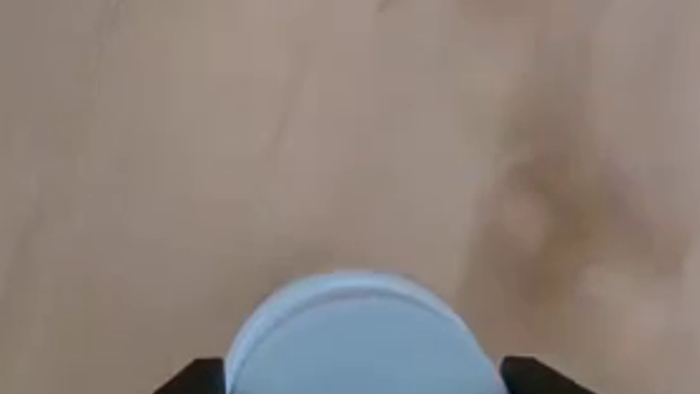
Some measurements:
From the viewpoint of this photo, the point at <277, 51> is 18.7 centimeters away.
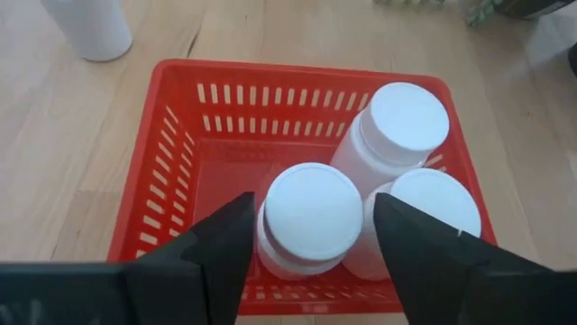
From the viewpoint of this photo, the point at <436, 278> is 7.0 centimeters away.
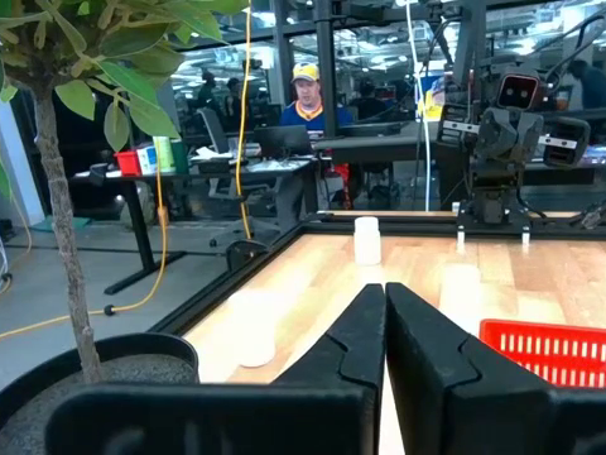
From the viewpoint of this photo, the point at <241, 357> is 41.3 centimeters away.
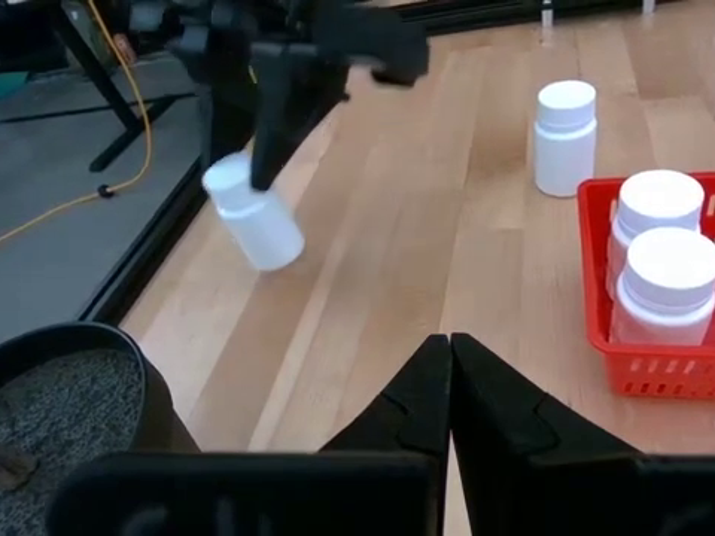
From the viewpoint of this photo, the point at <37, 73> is 353.6 centimeters away.
